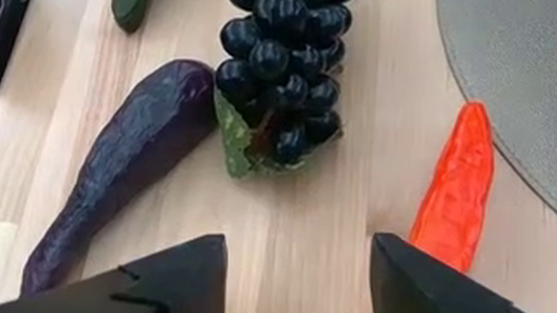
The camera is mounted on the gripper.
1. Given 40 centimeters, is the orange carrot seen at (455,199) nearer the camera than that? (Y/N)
Y.
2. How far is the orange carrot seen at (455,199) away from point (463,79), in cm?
7.8 centimeters.
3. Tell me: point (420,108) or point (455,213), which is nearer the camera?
Point (455,213).
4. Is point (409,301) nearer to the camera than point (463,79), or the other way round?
Point (409,301).
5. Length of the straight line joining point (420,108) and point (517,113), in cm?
4.5 centimeters.
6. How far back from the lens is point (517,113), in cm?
28.1 centimeters.
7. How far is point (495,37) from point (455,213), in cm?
11.1 centimeters.
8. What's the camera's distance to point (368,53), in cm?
31.0 centimeters.
